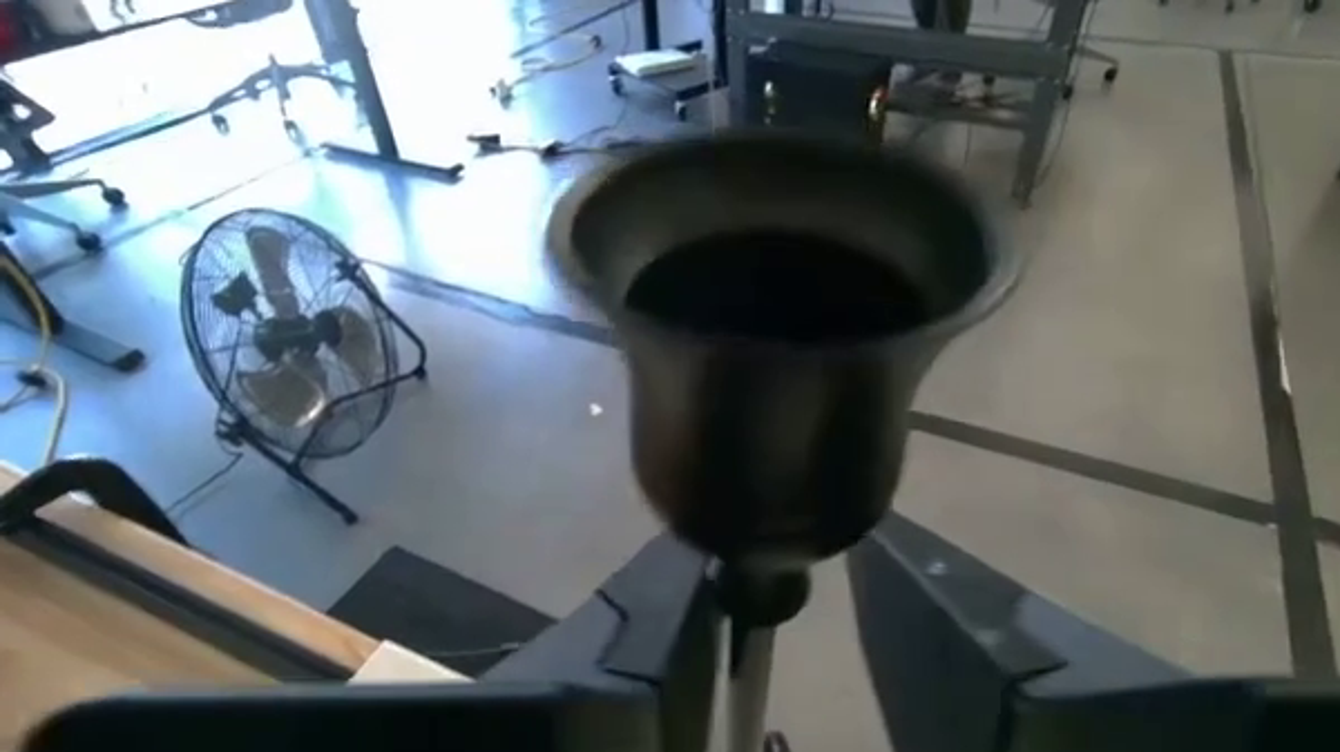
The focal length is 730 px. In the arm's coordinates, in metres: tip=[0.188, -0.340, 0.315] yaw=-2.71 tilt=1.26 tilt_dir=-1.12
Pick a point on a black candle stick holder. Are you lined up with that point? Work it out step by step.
Black candle stick holder: pixel (769, 367)
Going straight down, the gripper lands at: (799, 524)
Error right in the image ≈ -0.005 m
Error up in the image ≈ -0.023 m, ignoring height (the point only appears above the landing spot because of the viewpoint)
Image right, in the arm's axes = (cos(yaw), sin(yaw)) = (cos(-2.71), sin(-2.71)) = (-0.908, -0.418)
Image up, in the arm's axes = (-sin(yaw), cos(yaw)) = (0.418, -0.908)
Move = error right × image right + error up × image up = -0.005 × (-0.908, -0.418) + (-0.023) × (0.418, -0.908) = (-0.005, 0.023) m
Target = tip + move = (0.188, -0.340) + (-0.005, 0.023) = (0.183, -0.317) m
Distance to move = √((-0.005)² + 0.023²) = 0.024 m
Lined up (within 0.02 m)? 0.024 ≥ 0.02, so no
